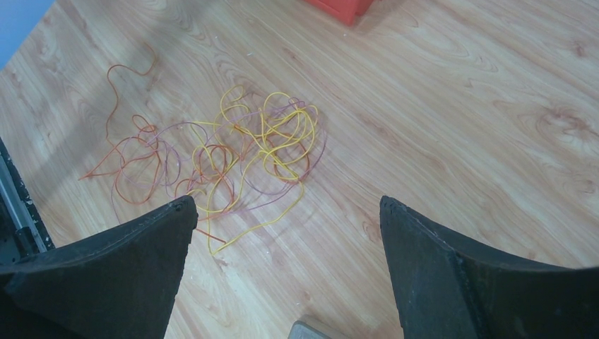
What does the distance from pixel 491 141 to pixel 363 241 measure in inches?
6.19

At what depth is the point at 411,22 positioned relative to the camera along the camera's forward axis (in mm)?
335

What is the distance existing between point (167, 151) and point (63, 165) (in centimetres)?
20.8

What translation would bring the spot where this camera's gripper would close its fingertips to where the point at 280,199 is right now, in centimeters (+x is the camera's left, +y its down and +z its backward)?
(1.2, 1.9, -20.1)

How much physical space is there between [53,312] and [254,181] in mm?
301

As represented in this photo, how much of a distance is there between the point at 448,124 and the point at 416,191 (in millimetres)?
75

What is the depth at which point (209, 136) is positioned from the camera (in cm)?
39.7

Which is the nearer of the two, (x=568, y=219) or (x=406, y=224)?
(x=406, y=224)

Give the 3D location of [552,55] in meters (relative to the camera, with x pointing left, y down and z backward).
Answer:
(-0.243, -0.106, -0.284)

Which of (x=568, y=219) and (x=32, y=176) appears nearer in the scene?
(x=568, y=219)

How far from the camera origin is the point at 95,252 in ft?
0.262

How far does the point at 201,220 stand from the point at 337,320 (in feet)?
0.649

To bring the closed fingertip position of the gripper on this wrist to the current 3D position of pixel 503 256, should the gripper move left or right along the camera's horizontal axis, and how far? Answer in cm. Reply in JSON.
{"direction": "right", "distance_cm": 5.8}

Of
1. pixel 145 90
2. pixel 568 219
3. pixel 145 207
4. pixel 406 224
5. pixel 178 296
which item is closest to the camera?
pixel 406 224

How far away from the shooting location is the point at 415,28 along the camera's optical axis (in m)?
0.332

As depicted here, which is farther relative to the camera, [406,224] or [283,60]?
[283,60]

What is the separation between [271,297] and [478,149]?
264 mm

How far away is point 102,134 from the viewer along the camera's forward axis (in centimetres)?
46.4

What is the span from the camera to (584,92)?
27.1 cm

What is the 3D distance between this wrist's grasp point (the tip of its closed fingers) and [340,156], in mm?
197

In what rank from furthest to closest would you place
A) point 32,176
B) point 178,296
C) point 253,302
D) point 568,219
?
point 32,176 > point 178,296 > point 253,302 > point 568,219

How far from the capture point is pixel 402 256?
11.3 centimetres

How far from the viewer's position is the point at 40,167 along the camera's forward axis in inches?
19.64

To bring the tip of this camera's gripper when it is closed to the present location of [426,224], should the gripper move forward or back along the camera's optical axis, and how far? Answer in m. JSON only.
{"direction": "back", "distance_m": 0.047}

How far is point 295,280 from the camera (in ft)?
1.078

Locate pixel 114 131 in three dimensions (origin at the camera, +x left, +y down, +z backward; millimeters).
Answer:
(275, -55, -456)

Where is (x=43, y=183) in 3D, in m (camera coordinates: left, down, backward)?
(0.413, 0.026, -0.489)
